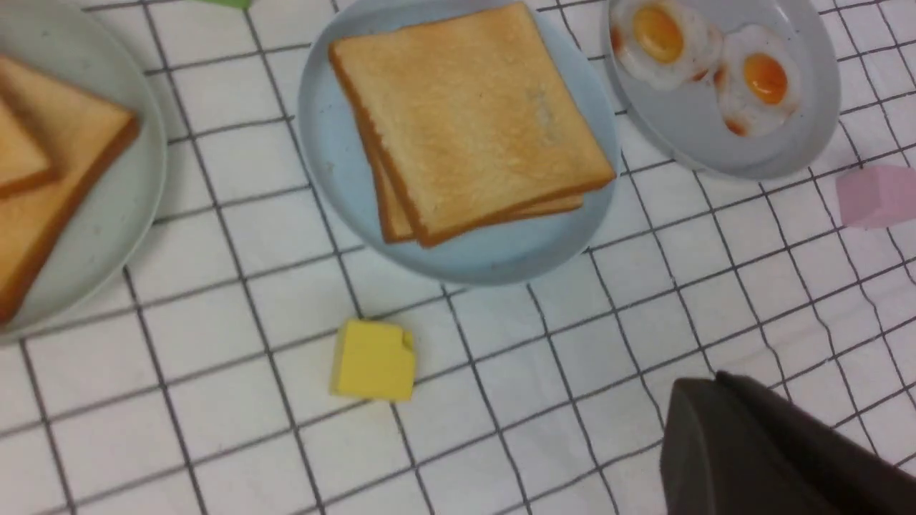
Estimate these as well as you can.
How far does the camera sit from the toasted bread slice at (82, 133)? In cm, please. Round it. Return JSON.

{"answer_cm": 29}

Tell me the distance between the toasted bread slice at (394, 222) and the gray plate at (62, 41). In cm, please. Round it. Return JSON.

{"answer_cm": 18}

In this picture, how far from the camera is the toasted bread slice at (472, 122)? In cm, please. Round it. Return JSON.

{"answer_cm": 33}

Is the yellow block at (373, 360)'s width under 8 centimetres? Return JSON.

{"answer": true}

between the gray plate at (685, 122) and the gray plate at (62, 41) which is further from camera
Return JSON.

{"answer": "gray plate at (685, 122)"}

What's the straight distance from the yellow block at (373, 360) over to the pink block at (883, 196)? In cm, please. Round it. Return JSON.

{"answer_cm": 36}

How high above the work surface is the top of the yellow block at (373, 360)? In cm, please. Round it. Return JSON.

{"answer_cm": 3}

